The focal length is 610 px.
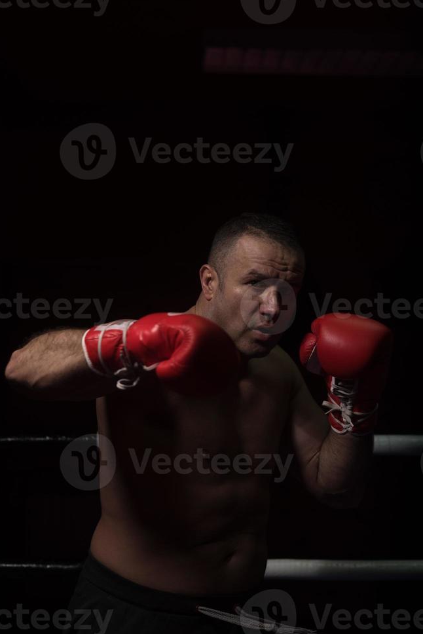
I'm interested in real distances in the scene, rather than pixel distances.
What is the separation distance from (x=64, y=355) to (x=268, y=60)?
1303 mm

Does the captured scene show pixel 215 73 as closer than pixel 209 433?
No

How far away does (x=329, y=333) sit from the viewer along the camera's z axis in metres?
1.35

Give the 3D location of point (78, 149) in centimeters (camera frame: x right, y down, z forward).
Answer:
(-42, -54, 195)

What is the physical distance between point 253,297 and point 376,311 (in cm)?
82

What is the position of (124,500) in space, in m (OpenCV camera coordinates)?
(-0.19, 0.41, 1.35)

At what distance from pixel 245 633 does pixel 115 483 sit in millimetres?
466

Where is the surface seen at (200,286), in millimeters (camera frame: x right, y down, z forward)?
(-38, -102, 2033)

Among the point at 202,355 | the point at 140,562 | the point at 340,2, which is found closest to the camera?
the point at 202,355

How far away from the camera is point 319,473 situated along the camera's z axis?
1.52 meters

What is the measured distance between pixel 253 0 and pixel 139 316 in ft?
3.38

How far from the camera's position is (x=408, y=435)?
1.66m

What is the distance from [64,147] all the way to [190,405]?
103cm

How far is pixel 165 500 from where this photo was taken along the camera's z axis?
134 centimetres

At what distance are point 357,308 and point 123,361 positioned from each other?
3.87 feet

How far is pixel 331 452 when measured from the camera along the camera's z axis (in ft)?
4.85

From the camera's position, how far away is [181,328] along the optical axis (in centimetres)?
107

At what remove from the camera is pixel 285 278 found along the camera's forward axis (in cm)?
140

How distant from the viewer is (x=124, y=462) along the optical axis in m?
1.35

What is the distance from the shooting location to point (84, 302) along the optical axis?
2.01 metres

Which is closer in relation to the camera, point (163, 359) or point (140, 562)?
point (163, 359)

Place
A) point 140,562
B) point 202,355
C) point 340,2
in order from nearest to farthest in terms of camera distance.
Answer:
point 202,355 < point 140,562 < point 340,2

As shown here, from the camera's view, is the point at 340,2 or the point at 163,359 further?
the point at 340,2
